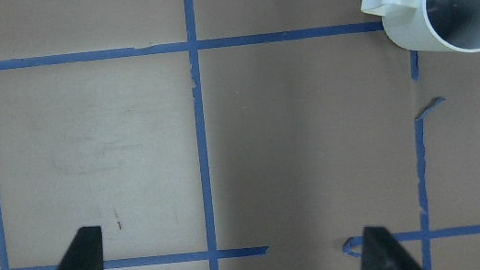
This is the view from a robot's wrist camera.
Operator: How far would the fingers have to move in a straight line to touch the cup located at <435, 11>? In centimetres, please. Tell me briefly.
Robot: About 40.9 cm from the cup located at <435, 11>.
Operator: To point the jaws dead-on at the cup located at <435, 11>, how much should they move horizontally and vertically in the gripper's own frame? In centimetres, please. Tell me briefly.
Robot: You'd move 24.3 cm right and 10.1 cm up.
